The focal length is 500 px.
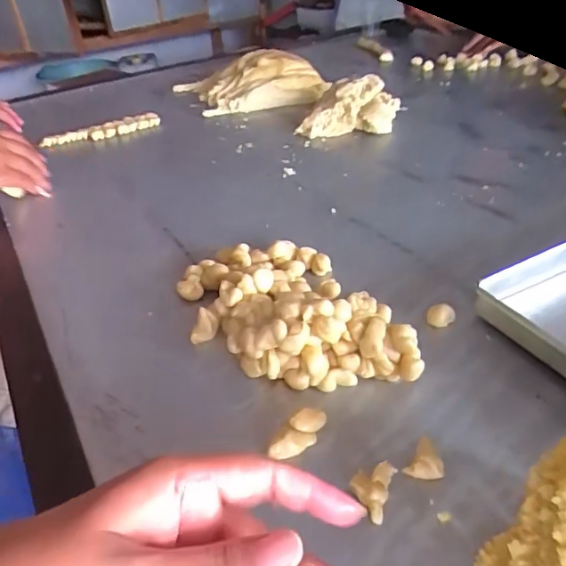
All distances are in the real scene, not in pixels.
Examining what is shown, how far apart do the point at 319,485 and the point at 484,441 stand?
15.0 cm

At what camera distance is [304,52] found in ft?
4.351

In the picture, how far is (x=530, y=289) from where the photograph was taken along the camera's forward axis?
1.426ft

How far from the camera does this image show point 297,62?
0.898 metres

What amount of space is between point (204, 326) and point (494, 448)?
9.09 inches

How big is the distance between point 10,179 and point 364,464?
529 millimetres

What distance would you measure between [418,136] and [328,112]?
168mm

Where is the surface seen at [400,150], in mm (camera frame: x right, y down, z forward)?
(189, -212, 800)

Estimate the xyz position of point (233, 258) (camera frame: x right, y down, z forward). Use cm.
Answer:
(-4.7, -2.3, 47.0)

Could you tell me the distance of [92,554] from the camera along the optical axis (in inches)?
7.09

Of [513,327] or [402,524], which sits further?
[513,327]

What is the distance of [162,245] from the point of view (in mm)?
561

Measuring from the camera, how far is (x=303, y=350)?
0.360 metres

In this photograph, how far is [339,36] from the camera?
4.386ft

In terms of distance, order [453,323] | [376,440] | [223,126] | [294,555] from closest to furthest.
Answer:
[294,555] → [376,440] → [453,323] → [223,126]

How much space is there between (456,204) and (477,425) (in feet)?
0.997

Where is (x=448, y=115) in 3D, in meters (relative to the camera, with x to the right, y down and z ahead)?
(0.282, -0.285, 0.847)

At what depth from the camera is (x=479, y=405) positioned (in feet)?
1.141

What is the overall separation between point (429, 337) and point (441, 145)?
1.544ft

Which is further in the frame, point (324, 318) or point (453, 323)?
point (453, 323)

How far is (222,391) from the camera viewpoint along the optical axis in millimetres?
369

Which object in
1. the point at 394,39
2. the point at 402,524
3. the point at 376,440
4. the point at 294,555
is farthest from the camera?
the point at 394,39

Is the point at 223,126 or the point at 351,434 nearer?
the point at 351,434
